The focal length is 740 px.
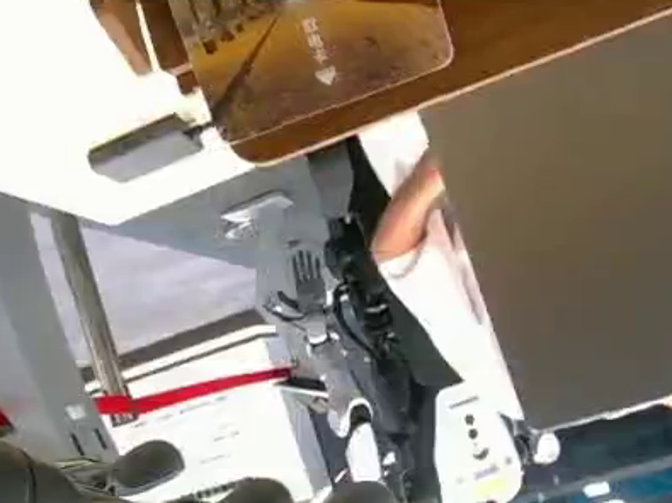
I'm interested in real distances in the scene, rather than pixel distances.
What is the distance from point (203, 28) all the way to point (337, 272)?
8.196 ft

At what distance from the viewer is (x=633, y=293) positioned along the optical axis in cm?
35.9

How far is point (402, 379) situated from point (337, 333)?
0.271 meters

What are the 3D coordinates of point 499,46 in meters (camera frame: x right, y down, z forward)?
(0.039, -0.049, 0.185)

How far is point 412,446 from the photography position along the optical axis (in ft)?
7.834

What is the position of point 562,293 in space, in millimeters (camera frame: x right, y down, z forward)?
(109, 21, 368)

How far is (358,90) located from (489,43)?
4.0cm

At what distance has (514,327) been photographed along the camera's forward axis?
36.9cm

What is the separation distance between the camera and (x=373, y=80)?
16.5cm

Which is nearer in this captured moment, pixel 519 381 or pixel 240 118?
pixel 240 118

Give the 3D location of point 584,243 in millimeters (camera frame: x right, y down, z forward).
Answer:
(120, -3, 372)

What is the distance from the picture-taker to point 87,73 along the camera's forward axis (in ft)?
1.413

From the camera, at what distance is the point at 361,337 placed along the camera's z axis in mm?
2546

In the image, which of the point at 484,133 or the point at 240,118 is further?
the point at 484,133

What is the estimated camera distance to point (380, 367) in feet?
8.191

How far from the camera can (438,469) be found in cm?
234.1

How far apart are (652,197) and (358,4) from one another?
255mm

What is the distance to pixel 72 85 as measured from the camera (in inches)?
17.13

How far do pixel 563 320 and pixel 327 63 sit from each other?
24.0cm
